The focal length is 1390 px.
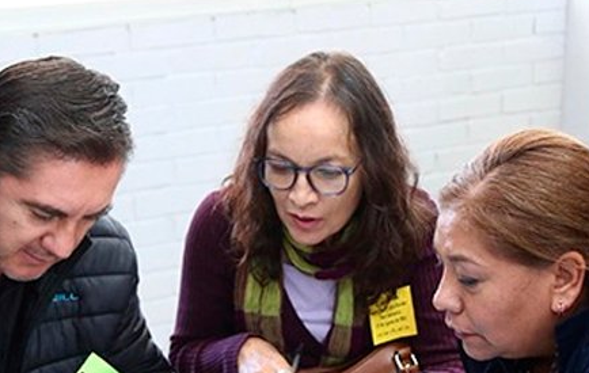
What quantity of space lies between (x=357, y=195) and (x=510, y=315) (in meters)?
0.61

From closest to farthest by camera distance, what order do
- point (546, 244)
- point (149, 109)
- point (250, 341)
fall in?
point (546, 244) < point (250, 341) < point (149, 109)

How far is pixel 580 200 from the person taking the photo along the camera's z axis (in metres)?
1.74

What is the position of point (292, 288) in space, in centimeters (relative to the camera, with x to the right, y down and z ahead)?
(0, 17, 237)

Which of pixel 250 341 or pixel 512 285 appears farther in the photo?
pixel 250 341

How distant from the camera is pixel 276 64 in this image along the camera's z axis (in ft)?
13.9

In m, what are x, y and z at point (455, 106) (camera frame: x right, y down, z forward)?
(0.53, -0.27, 4.71)

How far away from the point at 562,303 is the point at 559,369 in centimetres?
9

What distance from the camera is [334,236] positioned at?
92.5 inches

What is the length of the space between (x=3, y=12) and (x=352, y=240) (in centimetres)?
175

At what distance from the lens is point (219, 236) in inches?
94.4

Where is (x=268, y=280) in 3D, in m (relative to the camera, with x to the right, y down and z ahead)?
(-0.04, 0.16, 2.36)

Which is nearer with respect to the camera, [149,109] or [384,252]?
[384,252]

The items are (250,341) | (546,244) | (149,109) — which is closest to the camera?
(546,244)

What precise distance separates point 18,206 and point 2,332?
0.21 metres

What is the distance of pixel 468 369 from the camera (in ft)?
6.61

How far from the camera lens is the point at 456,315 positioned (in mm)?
1799

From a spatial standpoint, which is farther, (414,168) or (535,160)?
(414,168)

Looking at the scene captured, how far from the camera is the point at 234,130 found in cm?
419

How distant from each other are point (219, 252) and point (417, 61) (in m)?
2.31

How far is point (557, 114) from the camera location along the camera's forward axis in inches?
199

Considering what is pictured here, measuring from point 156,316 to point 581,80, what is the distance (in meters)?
1.81

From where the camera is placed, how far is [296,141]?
7.57ft
